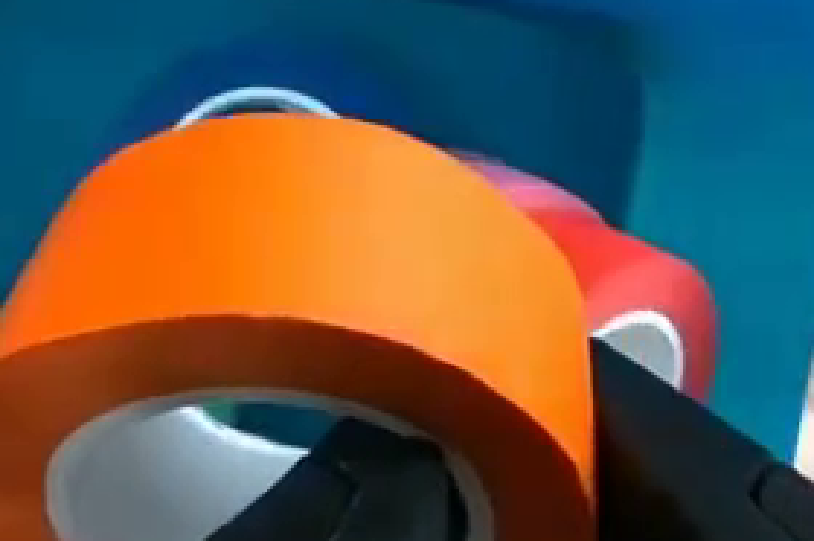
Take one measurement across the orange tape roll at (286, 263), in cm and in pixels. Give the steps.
Physical size ≈ 5.0 cm
Edge pixels: (8, 305), (590, 444)
Size in the image = √((590 - 8)² + (444 - 305)²) = 598 px
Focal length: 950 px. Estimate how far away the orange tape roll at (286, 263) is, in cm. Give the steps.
Distance from the camera = focal length · physical size / size in the image = 950 · 5.0 / 598 = 7.9 cm
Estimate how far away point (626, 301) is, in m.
0.16
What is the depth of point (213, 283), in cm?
7.2
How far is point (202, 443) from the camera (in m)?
0.10
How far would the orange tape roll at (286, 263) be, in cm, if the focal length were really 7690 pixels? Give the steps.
Distance from the camera = focal length · physical size / size in the image = 7690 · 5.0 / 598 = 64.3 cm
